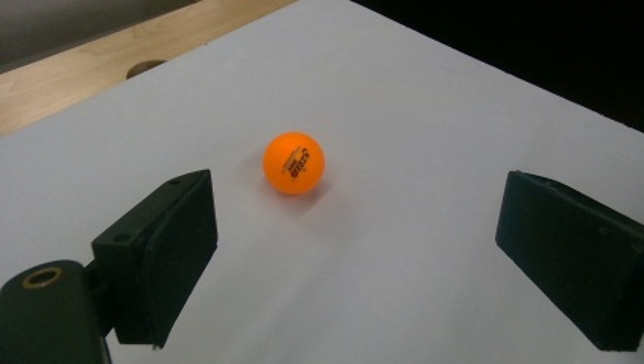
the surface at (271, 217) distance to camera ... 21.2 cm
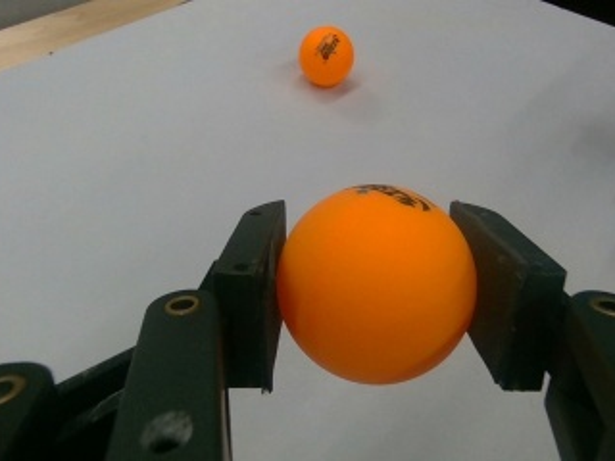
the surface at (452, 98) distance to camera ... 30.9 cm
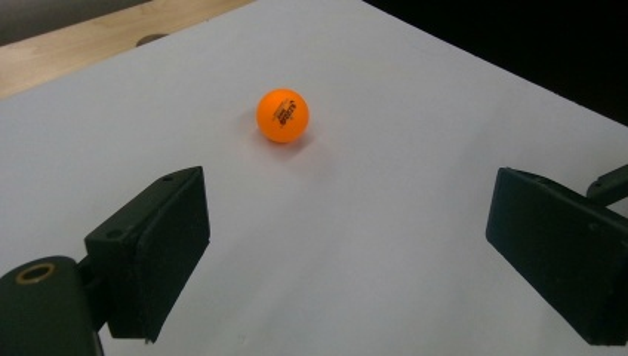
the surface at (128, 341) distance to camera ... 15.9 cm
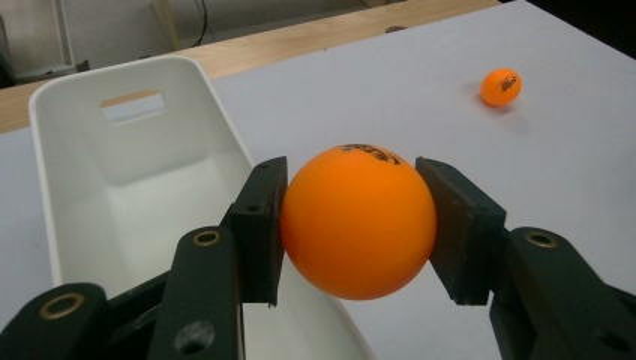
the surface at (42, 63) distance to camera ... 145.4 cm
